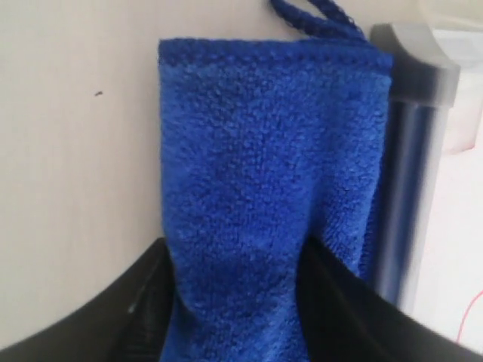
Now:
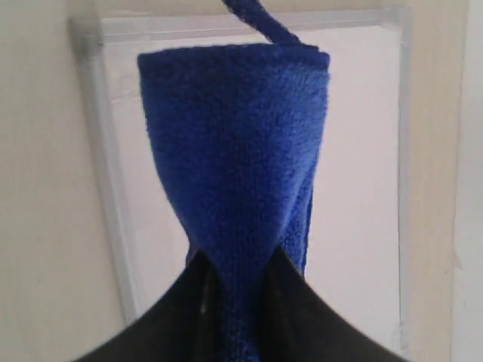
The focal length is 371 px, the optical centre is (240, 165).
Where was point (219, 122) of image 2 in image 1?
moved
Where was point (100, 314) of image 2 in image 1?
out of view
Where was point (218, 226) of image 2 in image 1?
moved
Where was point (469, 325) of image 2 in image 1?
out of view
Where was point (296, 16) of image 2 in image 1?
out of view
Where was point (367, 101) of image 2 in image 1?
out of view
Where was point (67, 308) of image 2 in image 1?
out of view
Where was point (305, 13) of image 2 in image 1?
out of view
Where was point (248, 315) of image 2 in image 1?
moved
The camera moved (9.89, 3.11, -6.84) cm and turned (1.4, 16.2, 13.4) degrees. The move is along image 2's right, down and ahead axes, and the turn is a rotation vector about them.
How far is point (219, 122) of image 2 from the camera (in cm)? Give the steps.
Match in image 1: it moved, so can't triangulate
Estimated depth ≈ 9.2 cm
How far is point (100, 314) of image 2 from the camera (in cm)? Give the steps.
Match in image 1: out of view, so can't triangulate
Estimated depth ≈ 24.0 cm
